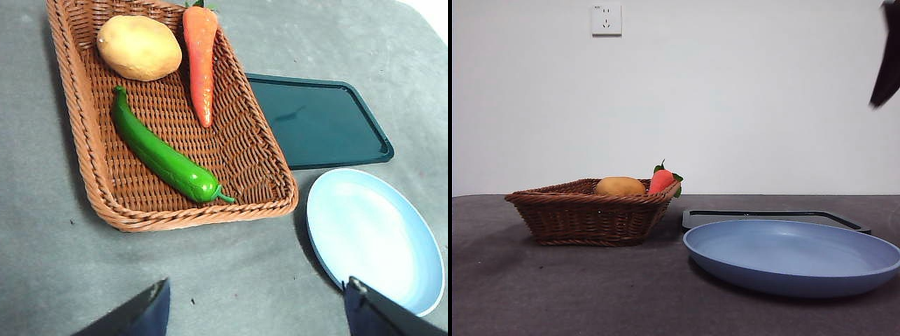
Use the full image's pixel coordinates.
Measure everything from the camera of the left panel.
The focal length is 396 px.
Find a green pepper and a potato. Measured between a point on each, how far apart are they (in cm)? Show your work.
Green pepper: pixel (160, 157), depth ≈ 36.6 cm
Potato: pixel (139, 46), depth ≈ 39.9 cm
Difference across the image ≈ 11.9 cm
Depth difference = 39.9 − 36.6 = 3.3 cm
Straight-line distance = √(difference across the image² + depth difference²) = √(11.9² + 3.3²) = 12.3 cm
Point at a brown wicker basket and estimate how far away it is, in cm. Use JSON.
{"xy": [78, 149], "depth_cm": 30.6}
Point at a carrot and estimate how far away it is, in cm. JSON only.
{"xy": [201, 57], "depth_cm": 44.4}
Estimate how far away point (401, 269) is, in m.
0.490
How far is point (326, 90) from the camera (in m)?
0.629
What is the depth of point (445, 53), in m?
0.979
